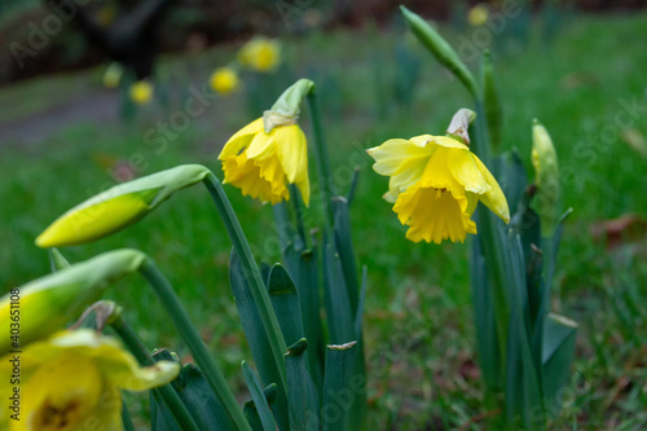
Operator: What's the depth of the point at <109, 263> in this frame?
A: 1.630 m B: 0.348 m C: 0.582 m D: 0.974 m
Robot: B
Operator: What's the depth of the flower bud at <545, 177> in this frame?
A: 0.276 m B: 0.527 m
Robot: B
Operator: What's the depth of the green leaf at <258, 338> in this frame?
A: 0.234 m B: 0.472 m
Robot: B
